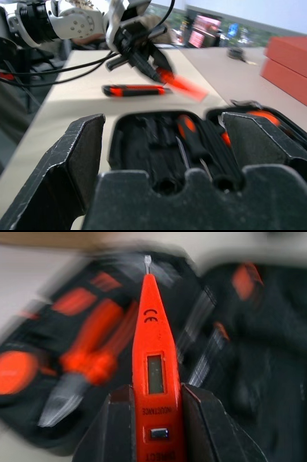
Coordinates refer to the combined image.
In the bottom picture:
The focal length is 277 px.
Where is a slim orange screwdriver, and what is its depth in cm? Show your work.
Pixel: (155, 386)
Edges: (132, 384), (179, 382)
Span in pixels = sqrt((179 - 132)^2 + (384 - 382)^2) = 47 px
Actual span: about 1.5 cm
Distance = focal length * actual span / span in pixels = 277 * 1.5 / 47 = 8.8 cm
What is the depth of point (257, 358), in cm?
20.5
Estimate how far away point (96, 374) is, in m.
0.218
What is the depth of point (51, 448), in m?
0.192
